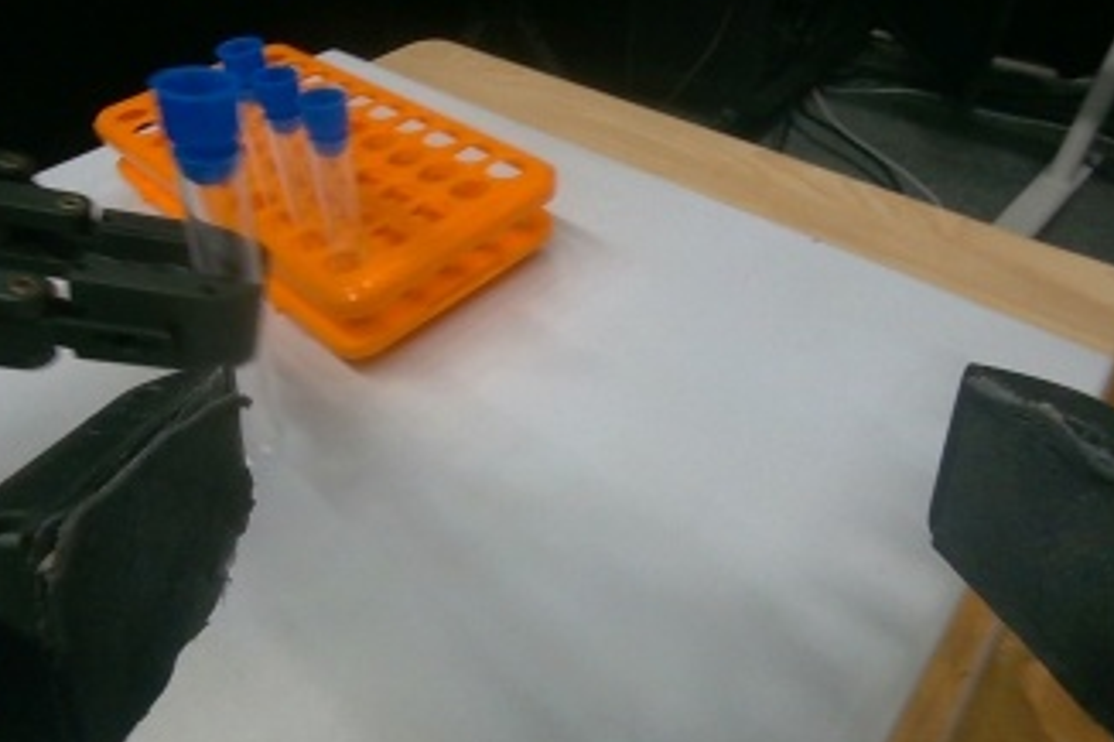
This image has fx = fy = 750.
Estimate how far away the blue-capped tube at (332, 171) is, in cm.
27.6
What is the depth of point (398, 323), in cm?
30.7
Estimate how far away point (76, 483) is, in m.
0.062
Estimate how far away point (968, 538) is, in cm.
8.2
